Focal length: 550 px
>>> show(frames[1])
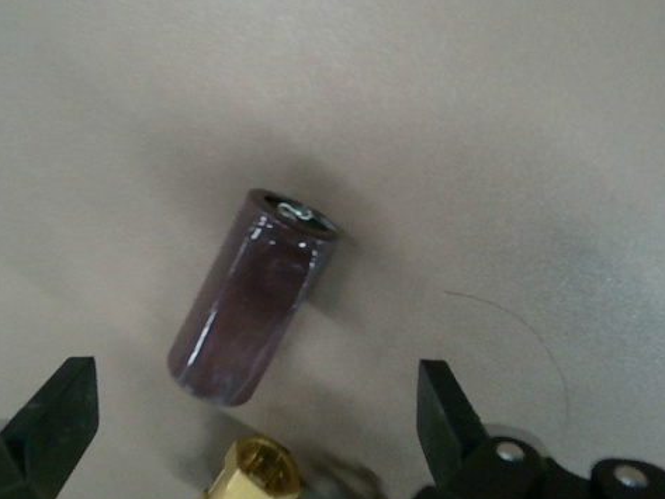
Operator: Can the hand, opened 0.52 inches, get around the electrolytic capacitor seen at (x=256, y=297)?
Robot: No.
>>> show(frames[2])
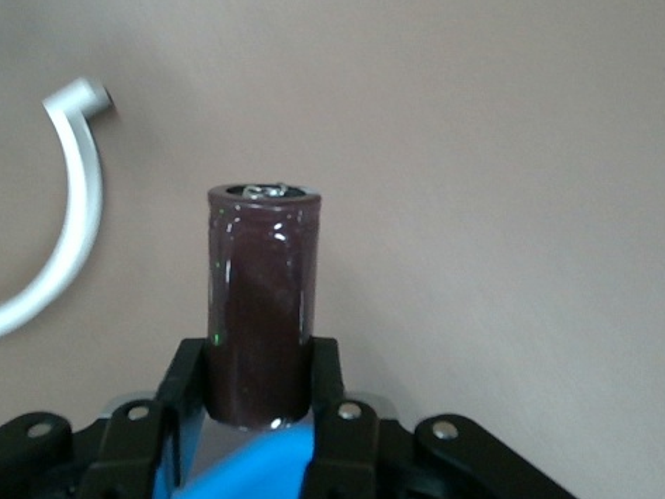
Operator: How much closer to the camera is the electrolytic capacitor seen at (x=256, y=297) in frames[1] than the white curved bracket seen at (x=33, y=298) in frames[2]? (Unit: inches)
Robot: 5.1
